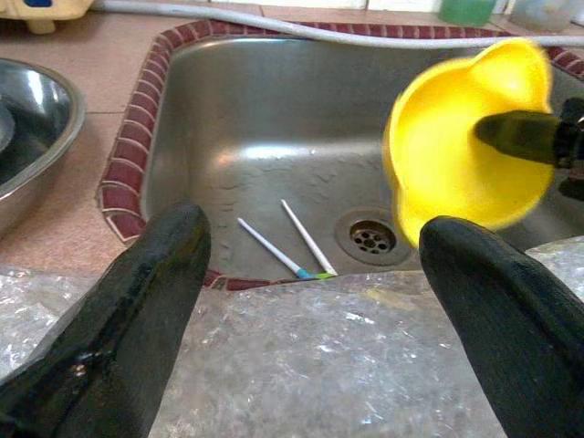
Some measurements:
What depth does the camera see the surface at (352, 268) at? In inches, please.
14.2
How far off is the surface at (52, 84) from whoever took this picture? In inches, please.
7.2
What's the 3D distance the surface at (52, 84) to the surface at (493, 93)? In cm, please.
26.0
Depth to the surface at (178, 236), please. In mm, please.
85
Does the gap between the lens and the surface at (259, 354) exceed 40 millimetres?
yep
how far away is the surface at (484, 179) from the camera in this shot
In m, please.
0.247
